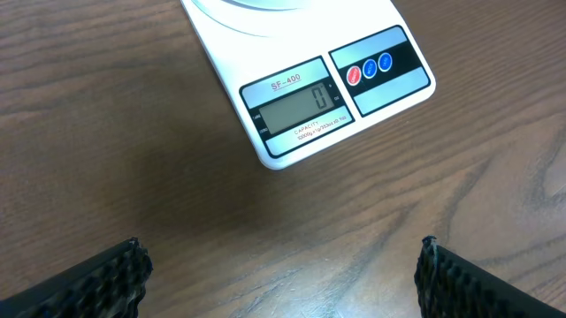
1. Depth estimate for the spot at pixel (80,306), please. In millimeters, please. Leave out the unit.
69
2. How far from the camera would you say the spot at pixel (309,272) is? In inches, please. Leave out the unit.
7.5
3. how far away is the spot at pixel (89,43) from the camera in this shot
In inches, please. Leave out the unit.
8.5
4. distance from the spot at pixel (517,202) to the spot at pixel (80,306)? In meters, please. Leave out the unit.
0.274
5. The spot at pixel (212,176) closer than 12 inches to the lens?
yes
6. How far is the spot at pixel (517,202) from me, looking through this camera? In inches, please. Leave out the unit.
8.6
